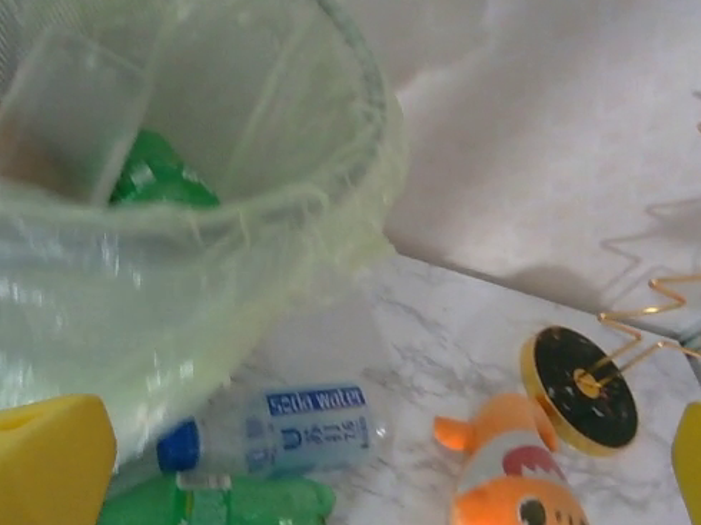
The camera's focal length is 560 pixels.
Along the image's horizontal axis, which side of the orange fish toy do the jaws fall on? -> left
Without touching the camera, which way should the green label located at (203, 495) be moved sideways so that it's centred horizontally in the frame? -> right
